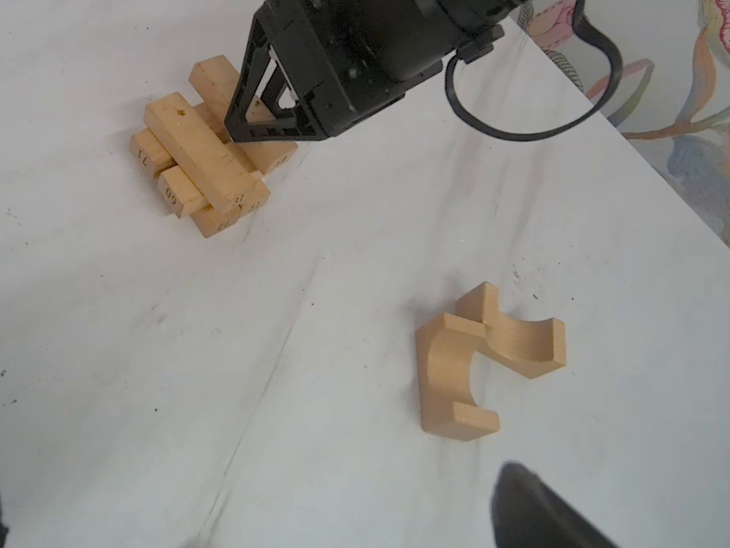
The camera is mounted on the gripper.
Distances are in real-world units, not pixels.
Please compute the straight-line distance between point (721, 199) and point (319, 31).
My estimate is 580 mm.
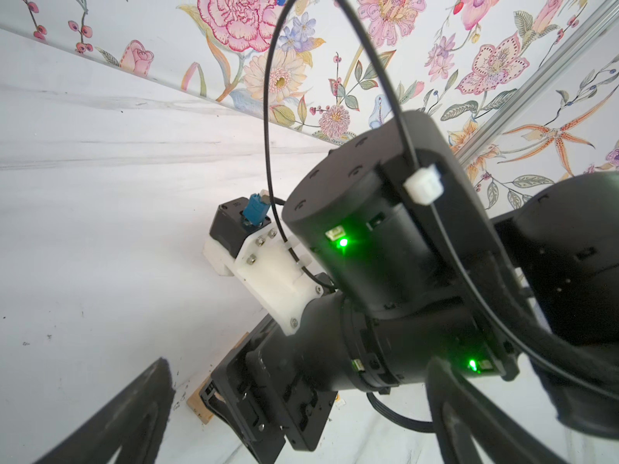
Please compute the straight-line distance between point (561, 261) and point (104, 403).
My estimate is 301 mm.
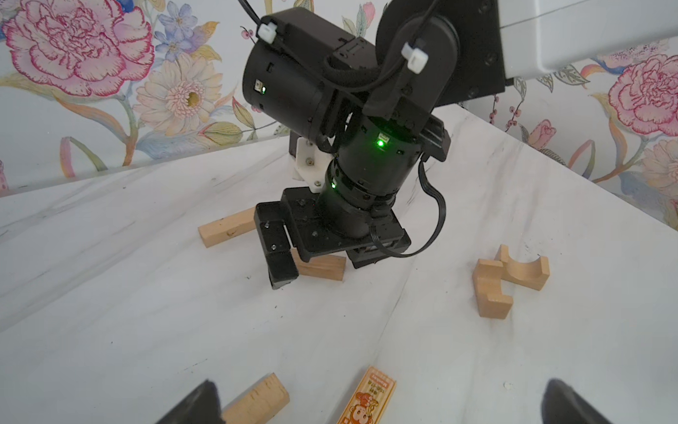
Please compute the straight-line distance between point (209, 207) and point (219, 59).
My estimate is 252 mm.
